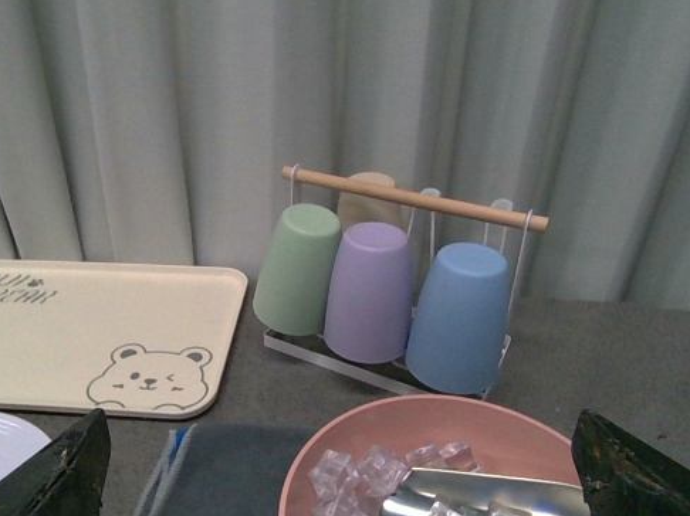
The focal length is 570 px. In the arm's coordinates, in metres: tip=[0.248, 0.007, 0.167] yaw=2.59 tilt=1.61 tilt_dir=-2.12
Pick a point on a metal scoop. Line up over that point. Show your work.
Metal scoop: pixel (497, 511)
Where the gripper would land: below the image
Error right in the image ≈ 0.107 m
Error up in the image ≈ 0.147 m
Image right, in the arm's axes = (cos(yaw), sin(yaw)) = (cos(2.59), sin(2.59)) = (-0.852, 0.524)
Image up, in the arm's axes = (-sin(yaw), cos(yaw)) = (-0.524, -0.852)
Move = error right × image right + error up × image up = 0.107 × (-0.852, 0.524) + 0.147 × (-0.524, -0.852) = (-0.168, -0.069) m
Target = tip + move = (0.248, 0.007) + (-0.168, -0.069) = (0.080, -0.062) m
Distance to move = √((-0.168)² + (-0.069)²) = 0.182 m
Lined up before moving (within 0.02 m)? 0.182 ≥ 0.02, so no
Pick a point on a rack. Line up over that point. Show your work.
Rack: pixel (419, 199)
Where the gripper would land: below the image
Error right in the image ≈ 0.111 m
Error up in the image ≈ 0.418 m
Image right, in the arm's axes = (cos(yaw), sin(yaw)) = (cos(2.59), sin(2.59)) = (-0.852, 0.524)
Image up, in the arm's axes = (-sin(yaw), cos(yaw)) = (-0.524, -0.852)
Move = error right × image right + error up × image up = 0.111 × (-0.852, 0.524) + 0.418 × (-0.524, -0.852) = (-0.314, -0.298) m
Target = tip + move = (0.248, 0.007) + (-0.314, -0.298) = (-0.066, -0.291) m
Distance to move = √((-0.314)² + (-0.298)²) = 0.433 m
Lined up before moving (within 0.02 m)? 0.433 ≥ 0.02, so no
